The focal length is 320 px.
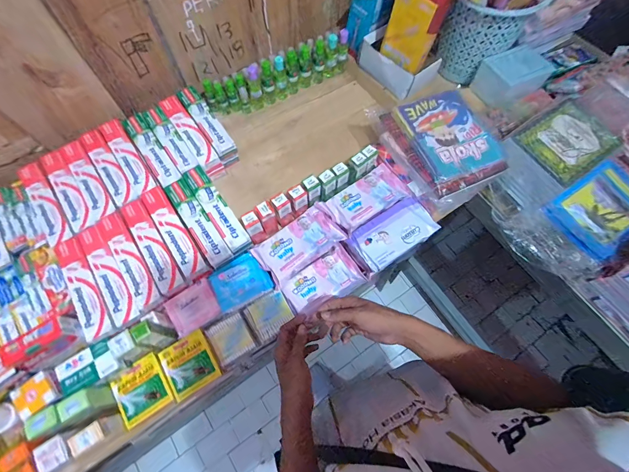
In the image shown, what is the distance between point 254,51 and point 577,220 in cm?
87.3

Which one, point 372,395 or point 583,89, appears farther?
point 583,89

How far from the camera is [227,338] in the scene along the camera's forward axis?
0.604 meters

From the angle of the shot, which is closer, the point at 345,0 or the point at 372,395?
the point at 372,395

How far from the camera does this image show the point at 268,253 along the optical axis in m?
0.633

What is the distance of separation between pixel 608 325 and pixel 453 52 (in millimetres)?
740

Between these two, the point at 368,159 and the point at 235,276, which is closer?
the point at 235,276

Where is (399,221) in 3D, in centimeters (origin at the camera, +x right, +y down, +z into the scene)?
(17.9, -3.1, 66.6)

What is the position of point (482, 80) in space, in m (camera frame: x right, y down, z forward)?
(0.440, -0.407, 0.827)

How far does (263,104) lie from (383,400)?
0.750 metres

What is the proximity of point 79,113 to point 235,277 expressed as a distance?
1.764 feet

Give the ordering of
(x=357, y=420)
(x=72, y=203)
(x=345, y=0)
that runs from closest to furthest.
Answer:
(x=357, y=420)
(x=72, y=203)
(x=345, y=0)

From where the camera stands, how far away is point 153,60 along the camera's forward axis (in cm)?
73.3

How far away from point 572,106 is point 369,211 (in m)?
0.512

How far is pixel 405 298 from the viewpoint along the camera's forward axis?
56.33 inches

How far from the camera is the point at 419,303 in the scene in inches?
55.95

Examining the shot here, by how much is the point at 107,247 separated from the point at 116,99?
14.58 inches

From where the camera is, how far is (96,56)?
0.662 m

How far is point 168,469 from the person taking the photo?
3.907 ft

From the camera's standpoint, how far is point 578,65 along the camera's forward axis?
0.853 meters

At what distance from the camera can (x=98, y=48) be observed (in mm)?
653

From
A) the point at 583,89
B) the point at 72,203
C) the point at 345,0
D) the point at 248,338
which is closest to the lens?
the point at 248,338

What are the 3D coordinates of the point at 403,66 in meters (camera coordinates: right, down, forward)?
(0.232, -0.441, 0.820)
